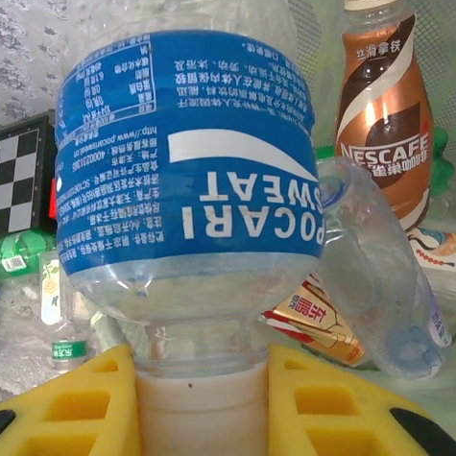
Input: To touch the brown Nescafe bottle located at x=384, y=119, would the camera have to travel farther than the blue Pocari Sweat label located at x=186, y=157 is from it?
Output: Yes
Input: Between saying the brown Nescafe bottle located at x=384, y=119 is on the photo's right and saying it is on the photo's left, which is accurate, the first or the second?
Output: The first
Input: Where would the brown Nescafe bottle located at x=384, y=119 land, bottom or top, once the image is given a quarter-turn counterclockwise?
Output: Top
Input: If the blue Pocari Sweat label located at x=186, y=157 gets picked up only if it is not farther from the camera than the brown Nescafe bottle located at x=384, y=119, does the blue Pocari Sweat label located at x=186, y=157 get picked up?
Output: Yes
